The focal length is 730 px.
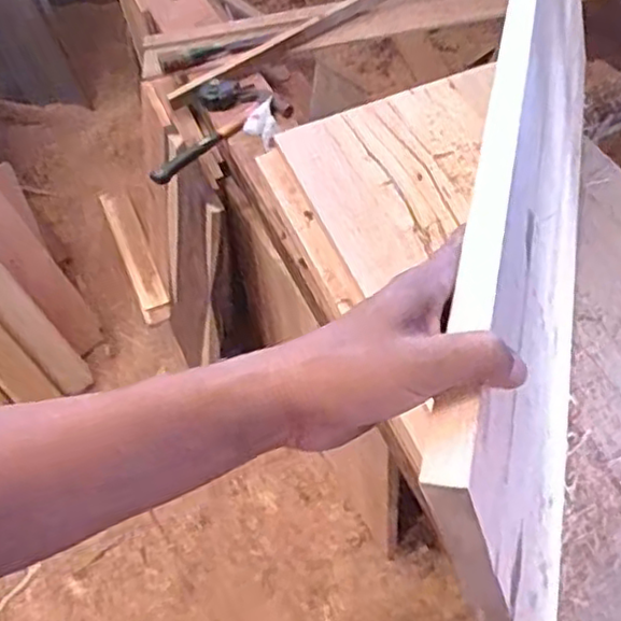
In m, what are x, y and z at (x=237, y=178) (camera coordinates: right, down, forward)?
(-0.145, -0.267, 1.472)

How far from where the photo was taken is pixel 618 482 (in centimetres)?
70.5

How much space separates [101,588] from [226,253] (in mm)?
721

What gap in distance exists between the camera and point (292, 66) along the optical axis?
2129 mm

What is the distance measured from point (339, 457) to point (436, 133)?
2.587 feet

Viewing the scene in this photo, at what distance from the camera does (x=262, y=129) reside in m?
1.316

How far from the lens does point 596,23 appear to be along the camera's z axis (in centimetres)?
154.8

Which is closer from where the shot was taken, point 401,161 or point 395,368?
point 395,368

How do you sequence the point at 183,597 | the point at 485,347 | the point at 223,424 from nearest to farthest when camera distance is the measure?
the point at 485,347 < the point at 223,424 < the point at 183,597

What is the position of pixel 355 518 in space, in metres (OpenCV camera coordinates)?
(0.100, 0.429, 1.604)

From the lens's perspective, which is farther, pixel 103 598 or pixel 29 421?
pixel 103 598

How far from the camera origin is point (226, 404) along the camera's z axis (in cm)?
34.1

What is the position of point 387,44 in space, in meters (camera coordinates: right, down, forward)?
(0.249, -0.862, 2.284)

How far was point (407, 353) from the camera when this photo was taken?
0.319 metres

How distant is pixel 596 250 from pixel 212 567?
42.87 inches

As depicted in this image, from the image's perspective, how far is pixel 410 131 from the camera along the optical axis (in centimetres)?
110.0

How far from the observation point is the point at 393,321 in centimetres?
32.9

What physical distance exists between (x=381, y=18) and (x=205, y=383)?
1437mm

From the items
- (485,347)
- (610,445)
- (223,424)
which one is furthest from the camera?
(610,445)

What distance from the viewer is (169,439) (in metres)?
0.355

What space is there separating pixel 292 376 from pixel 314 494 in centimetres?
134.1

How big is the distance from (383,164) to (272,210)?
226 mm

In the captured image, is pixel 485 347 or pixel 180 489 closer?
pixel 485 347
